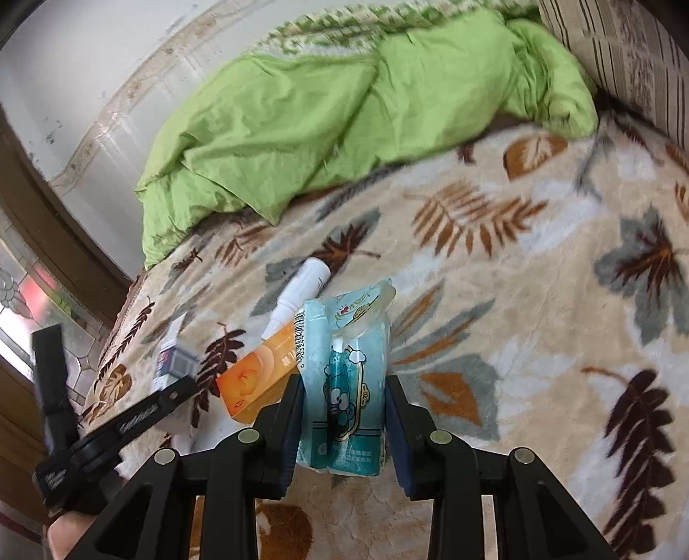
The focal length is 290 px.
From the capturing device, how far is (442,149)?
0.412 metres

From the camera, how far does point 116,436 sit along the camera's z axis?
10.8 centimetres

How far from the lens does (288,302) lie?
0.268 meters

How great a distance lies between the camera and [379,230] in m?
0.327

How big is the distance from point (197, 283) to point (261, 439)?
16.96 inches

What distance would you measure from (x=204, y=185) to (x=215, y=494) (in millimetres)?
504

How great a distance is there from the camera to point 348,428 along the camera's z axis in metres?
0.100

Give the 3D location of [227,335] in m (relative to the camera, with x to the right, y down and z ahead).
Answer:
(-0.134, 0.062, 0.303)

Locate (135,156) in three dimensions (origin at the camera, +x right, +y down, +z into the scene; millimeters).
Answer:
(-696, -439, 704)

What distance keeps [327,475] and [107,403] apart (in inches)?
17.35

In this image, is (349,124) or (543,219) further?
(349,124)

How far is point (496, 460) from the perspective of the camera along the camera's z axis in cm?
6.5

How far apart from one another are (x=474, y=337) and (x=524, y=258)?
3.54 inches

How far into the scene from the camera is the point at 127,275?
2.971 feet

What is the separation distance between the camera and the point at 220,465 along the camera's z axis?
0.059m

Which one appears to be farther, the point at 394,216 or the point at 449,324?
the point at 394,216

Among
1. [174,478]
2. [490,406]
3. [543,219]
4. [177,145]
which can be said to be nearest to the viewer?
[174,478]

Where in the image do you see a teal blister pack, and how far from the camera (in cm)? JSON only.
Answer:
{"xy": [346, 381], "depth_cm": 10.6}
